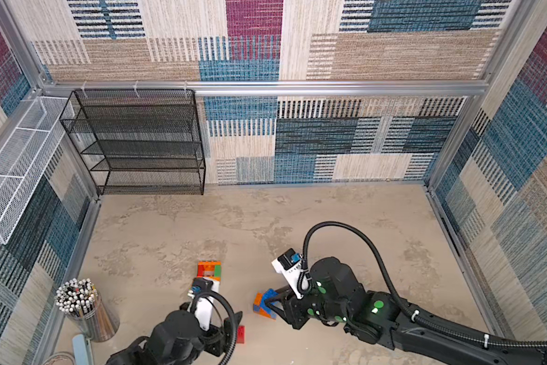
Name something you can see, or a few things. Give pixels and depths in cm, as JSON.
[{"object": "cup of pens", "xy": [80, 300], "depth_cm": 76.6}, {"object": "black wire mesh shelf", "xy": [132, 141], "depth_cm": 112.0}]
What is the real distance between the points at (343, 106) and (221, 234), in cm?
53.5
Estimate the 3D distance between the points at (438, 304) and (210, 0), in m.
0.961
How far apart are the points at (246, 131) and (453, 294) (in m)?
0.763
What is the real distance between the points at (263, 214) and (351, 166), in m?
0.355
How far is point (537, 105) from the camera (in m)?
0.807
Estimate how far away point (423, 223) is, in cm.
114.3
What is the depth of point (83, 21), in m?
0.834
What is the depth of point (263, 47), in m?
0.898
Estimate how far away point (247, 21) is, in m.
0.844
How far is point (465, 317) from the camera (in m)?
0.924
